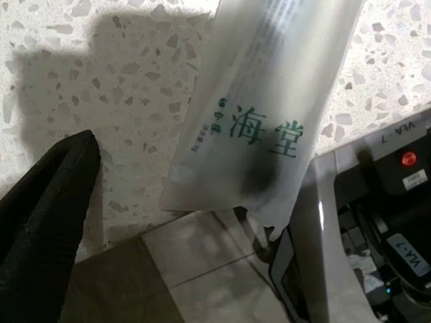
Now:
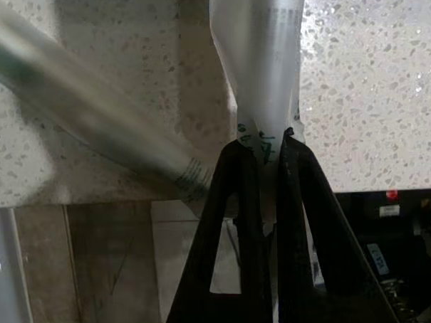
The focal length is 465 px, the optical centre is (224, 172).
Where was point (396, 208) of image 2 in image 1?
[421, 174]
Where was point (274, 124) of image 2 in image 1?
moved
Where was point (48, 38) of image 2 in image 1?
out of view
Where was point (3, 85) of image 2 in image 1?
out of view
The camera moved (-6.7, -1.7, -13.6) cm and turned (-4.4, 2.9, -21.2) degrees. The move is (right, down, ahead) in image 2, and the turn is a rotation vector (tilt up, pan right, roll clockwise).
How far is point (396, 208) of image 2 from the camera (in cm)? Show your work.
Match in image 1: (421, 174)
Lens distortion: small
Corrected for the turn = (421, 174) rotated by (4.4, -2.9, 21.2) degrees = (387, 205)
Parallax in x = 387 - 396 = -9 px, too small to triangulate
Estimated depth ≈ 96.1 cm
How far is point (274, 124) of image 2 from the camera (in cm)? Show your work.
Match in image 1: it moved, so can't triangulate
Estimated depth ≈ 11.2 cm
